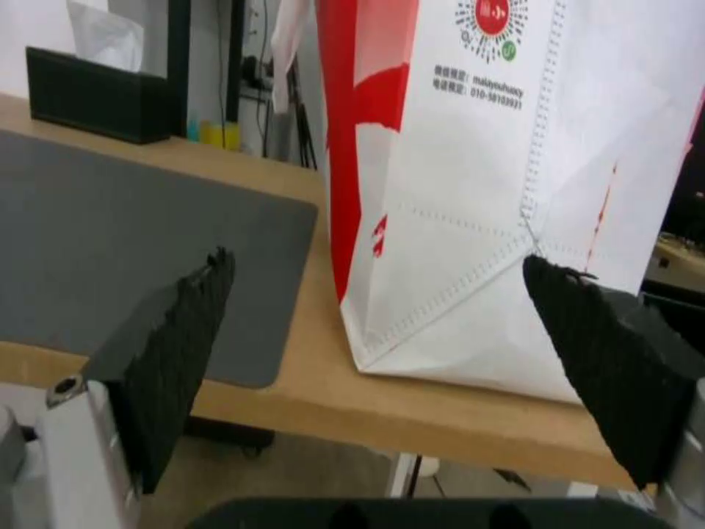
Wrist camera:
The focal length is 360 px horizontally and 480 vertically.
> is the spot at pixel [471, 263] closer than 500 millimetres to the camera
yes
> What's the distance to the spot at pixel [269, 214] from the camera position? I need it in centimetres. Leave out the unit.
51
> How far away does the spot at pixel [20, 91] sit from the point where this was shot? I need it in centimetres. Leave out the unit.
79
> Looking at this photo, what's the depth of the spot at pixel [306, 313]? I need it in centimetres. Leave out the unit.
32
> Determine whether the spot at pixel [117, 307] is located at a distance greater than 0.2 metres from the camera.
yes
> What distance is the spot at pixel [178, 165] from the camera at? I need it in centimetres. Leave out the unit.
61
